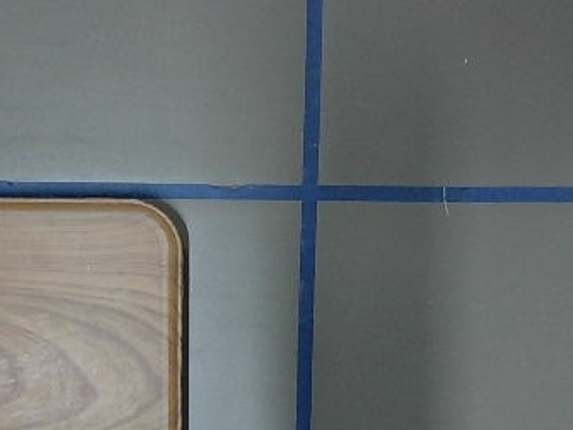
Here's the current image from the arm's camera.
* **camera depth of pixel (x=344, y=191):** 0.507 m
* **point-to-point distance pixel (x=110, y=14)–pixel (x=228, y=354):** 0.231 m
* **lens-to-pixel (x=388, y=16) distance:** 0.498 m
* **real distance pixel (x=388, y=16) to pixel (x=344, y=191):** 0.113 m
